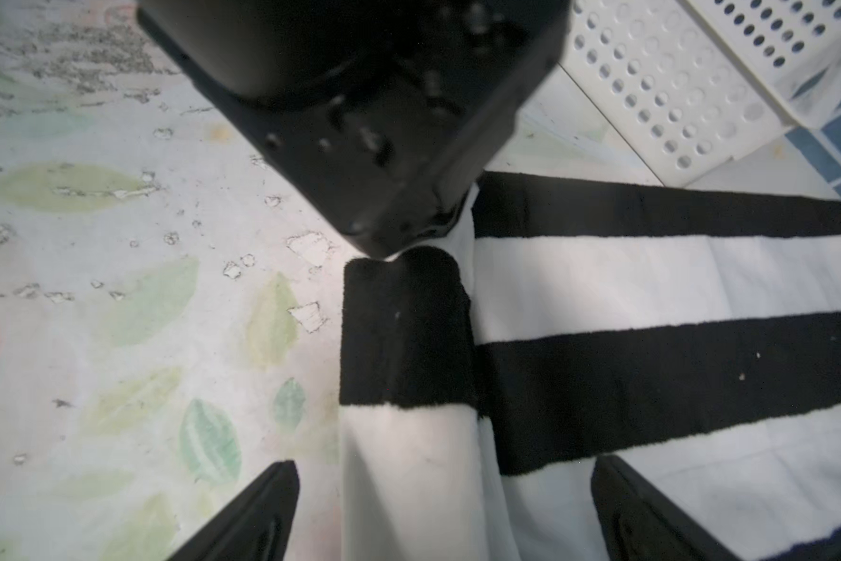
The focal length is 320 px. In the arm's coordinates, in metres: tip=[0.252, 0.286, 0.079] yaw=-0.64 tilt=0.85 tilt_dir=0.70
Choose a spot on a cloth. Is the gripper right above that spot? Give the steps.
Cloth: pixel (658, 326)
Going straight down, the gripper lands at: (421, 459)
Offset right in the image ≈ 0.165 m
Offset up in the image ≈ 0.065 m
Image right, in the arm's axes = (cos(yaw), sin(yaw)) = (cos(-0.64), sin(-0.64)) = (0.802, -0.597)
Image up, in the arm's axes = (-sin(yaw), cos(yaw)) = (0.597, 0.802)
Move = offset right * image right + offset up * image up = 0.165 * (0.802, -0.597) + 0.065 * (0.597, 0.802) = (0.171, -0.046) m
Goal = tip + move = (0.252, 0.286) + (0.171, -0.046) = (0.423, 0.240) m
Length of the move = sqrt(0.171^2 + (-0.046)^2) = 0.177 m
Lined up (within 0.02 m)? 0.177 >= 0.02, so no
